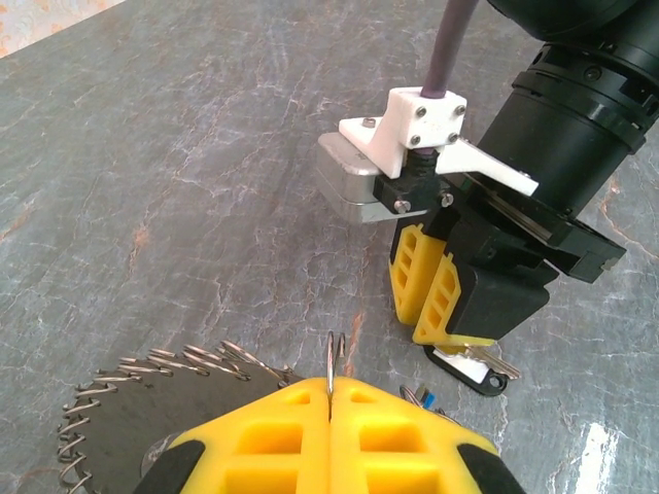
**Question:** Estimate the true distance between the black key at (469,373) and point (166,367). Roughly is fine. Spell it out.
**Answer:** seventeen centimetres

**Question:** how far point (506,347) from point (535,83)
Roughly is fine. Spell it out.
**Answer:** fourteen centimetres

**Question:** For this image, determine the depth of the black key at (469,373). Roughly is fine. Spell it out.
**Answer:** twenty-two centimetres

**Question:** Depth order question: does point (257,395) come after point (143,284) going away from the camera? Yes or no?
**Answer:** no

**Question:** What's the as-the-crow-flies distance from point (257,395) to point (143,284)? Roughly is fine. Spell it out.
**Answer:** twenty centimetres

